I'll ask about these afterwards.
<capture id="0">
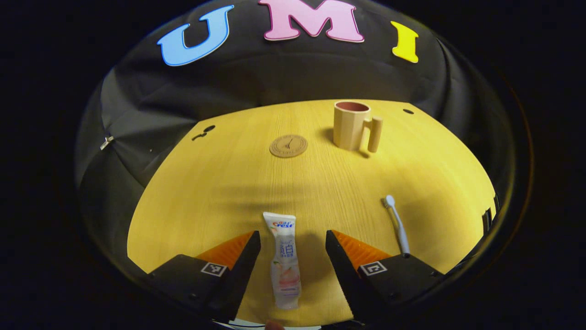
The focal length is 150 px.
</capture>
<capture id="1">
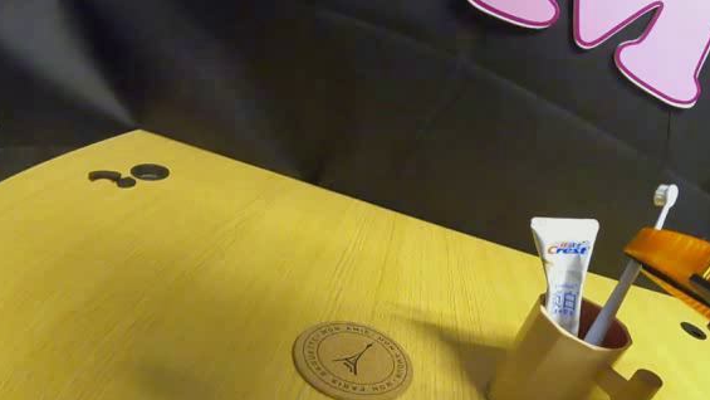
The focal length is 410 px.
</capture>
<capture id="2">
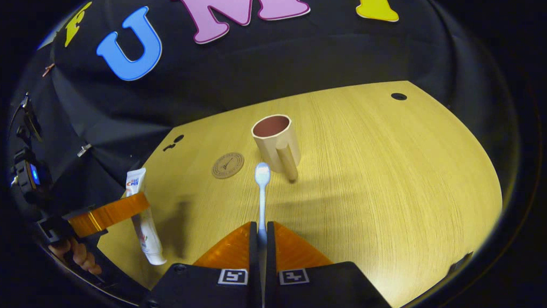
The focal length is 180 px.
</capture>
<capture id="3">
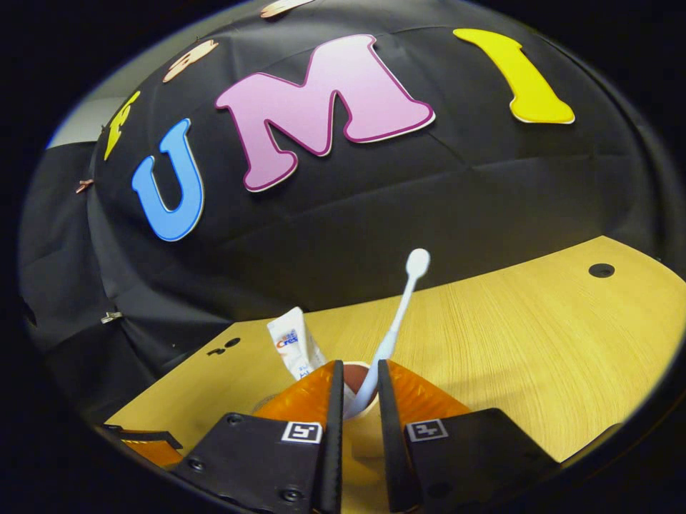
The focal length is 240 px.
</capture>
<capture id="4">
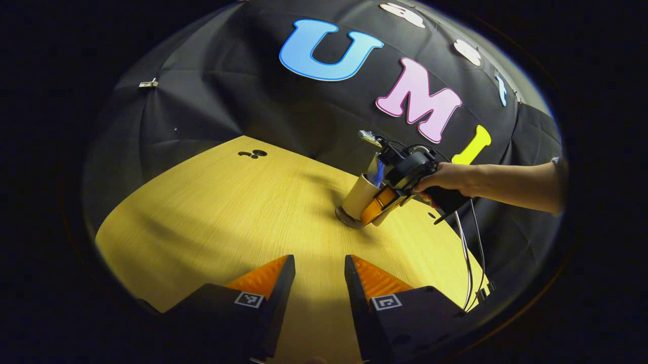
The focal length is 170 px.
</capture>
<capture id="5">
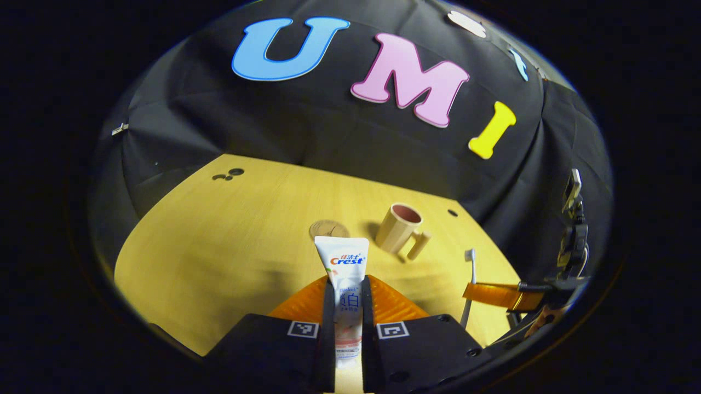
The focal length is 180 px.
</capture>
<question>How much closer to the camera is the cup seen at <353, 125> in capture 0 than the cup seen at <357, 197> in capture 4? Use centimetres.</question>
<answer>10.2 cm</answer>
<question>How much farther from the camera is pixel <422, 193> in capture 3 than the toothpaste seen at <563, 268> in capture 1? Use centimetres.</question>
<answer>10.5 cm</answer>
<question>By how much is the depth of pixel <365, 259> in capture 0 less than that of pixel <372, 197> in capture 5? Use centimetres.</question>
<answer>49.6 cm</answer>
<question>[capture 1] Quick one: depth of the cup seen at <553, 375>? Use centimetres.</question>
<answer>approximately 21.3 cm</answer>
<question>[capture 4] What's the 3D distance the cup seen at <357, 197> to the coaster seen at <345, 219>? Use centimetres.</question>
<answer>approximately 7.0 cm</answer>
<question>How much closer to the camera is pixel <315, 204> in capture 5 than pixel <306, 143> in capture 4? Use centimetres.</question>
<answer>18.0 cm</answer>
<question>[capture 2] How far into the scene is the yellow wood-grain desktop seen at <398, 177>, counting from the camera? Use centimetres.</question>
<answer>approximately 23.0 cm</answer>
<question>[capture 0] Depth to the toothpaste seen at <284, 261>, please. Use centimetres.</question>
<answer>approximately 14.4 cm</answer>
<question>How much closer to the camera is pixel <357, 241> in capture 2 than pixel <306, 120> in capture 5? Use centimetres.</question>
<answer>30.1 cm</answer>
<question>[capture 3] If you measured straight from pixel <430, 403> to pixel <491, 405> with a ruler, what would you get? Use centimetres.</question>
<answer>approximately 12.6 cm</answer>
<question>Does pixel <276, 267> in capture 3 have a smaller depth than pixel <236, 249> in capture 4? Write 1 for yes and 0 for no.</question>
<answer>0</answer>
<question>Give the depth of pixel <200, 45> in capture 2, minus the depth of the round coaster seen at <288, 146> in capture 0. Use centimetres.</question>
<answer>5.7 cm</answer>
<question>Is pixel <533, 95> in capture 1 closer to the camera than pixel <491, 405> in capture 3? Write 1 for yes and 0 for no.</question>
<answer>0</answer>
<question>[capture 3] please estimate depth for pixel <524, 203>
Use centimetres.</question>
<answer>approximately 28.6 cm</answer>
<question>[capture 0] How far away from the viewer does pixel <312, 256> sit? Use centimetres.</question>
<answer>approximately 15.5 cm</answer>
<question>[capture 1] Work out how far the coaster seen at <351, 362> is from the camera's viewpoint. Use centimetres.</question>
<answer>approximately 27.3 cm</answer>
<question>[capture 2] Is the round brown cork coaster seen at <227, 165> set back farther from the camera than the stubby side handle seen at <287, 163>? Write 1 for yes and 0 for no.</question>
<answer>1</answer>
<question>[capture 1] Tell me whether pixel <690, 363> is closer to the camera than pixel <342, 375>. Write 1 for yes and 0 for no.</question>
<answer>0</answer>
